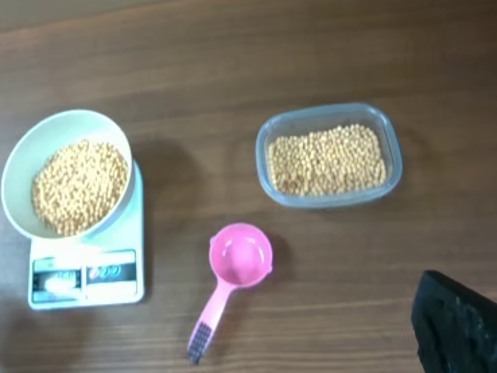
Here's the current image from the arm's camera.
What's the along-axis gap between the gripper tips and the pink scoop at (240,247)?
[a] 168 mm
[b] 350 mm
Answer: b
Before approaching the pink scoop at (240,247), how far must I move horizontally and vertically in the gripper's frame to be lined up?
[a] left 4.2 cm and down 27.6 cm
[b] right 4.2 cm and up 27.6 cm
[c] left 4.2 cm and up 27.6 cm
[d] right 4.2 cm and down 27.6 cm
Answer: d
